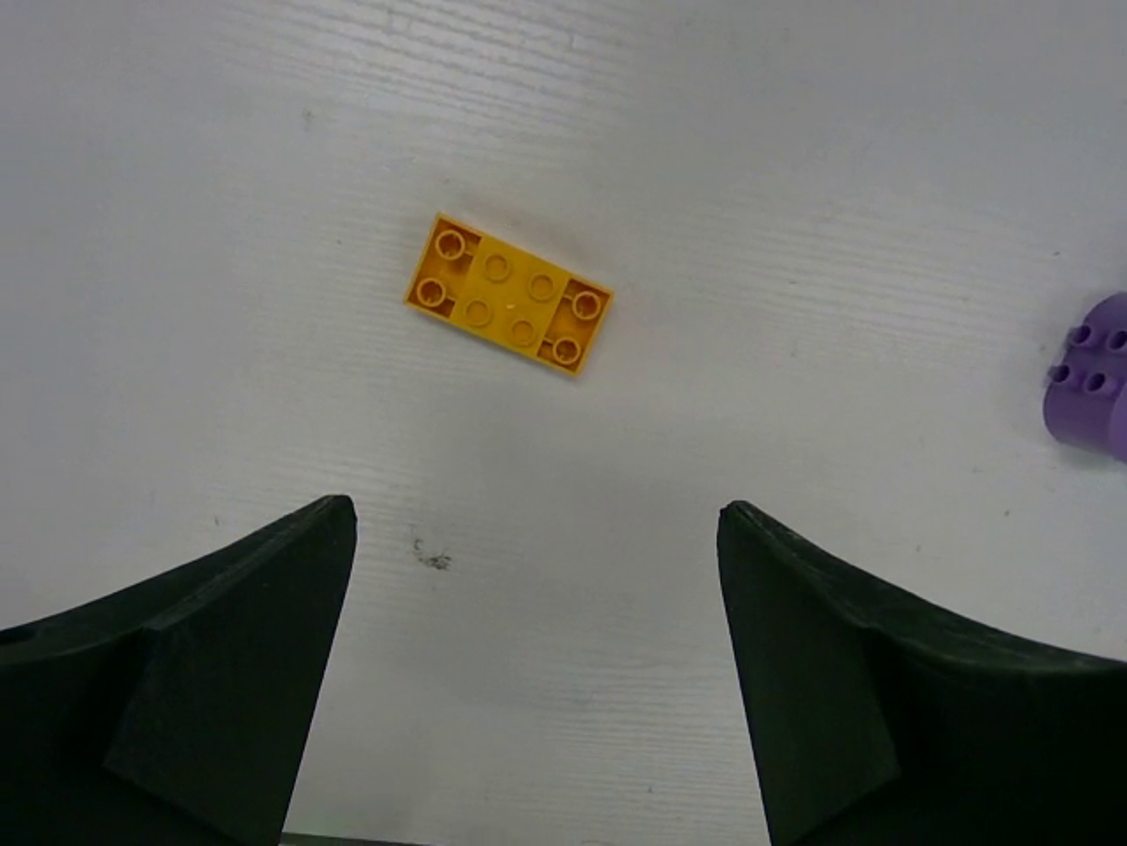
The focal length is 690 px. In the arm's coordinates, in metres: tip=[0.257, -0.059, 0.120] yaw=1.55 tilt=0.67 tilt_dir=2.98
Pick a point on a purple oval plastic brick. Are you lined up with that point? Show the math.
Purple oval plastic brick: at (1085, 406)
Going straight down, the gripper lands at: (509, 414)
Error right in the picture ≈ 0.211 m
Error up in the picture ≈ 0.004 m
Picture right, in the arm's axes = (cos(yaw), sin(yaw)) = (cos(1.55), sin(1.55)) = (0.021, 1.000)
Picture up, in the arm's axes = (-sin(yaw), cos(yaw)) = (-1.000, 0.021)
Move = error right × picture right + error up × picture up = 0.211 × (0.021, 1.000) + 0.004 × (-1.000, 0.021) = (0.000, 0.211) m
Goal = tip + move = (0.257, -0.059) + (0.000, 0.211) = (0.257, 0.152) m
Length of the move = √(0.000² + 0.211²) = 0.211 m
Lined up (within 0.02 m)? 0.211 ≥ 0.02, so no
